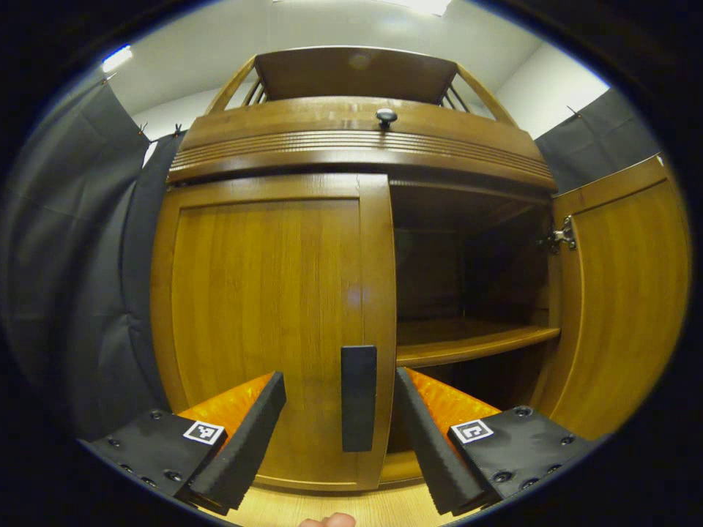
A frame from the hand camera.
range to the spot at column 383, row 317 = 216 millimeters
estimated depth of the spot at column 231, row 332 = 203 millimeters
range to the spot at column 382, row 353 = 209 millimeters
shallower of the spot at column 138, row 209 and the spot at column 212, row 172 = the spot at column 212, row 172
range to the spot at column 395, row 148 = 236 millimeters
the spot at column 417, row 410 z distance from camera = 91 millimeters
